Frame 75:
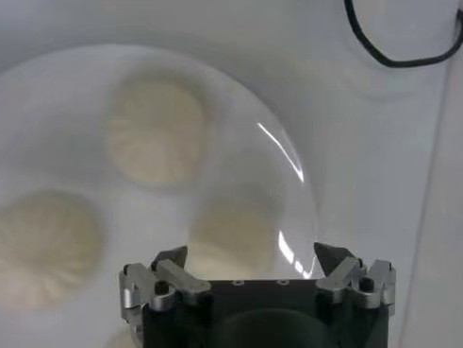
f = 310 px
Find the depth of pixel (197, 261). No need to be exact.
28 cm
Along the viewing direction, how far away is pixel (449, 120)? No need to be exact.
37 cm
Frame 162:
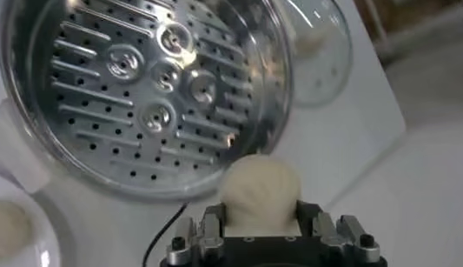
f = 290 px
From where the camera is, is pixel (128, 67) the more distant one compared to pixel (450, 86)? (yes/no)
no
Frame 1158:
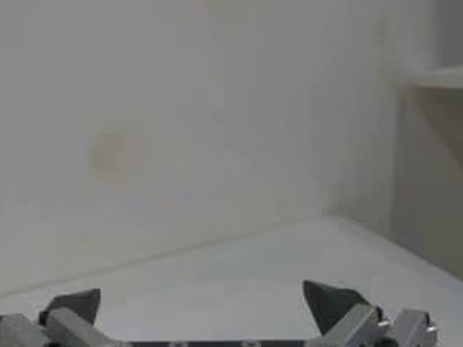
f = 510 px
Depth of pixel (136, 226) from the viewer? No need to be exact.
61 cm
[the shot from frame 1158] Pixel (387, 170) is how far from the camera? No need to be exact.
70 cm
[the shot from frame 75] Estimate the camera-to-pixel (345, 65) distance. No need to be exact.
32 cm
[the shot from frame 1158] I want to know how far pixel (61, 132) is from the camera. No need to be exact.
56 cm
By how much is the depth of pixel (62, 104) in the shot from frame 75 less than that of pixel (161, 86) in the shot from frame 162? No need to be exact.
13 cm
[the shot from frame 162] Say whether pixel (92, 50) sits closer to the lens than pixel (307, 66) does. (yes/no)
yes
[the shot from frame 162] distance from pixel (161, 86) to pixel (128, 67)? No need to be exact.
4 cm
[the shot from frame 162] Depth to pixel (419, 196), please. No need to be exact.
51 cm
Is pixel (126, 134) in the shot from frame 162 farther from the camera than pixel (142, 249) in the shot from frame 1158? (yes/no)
no
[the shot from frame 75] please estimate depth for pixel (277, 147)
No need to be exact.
29 cm
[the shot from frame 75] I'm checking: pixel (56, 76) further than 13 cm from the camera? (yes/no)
yes
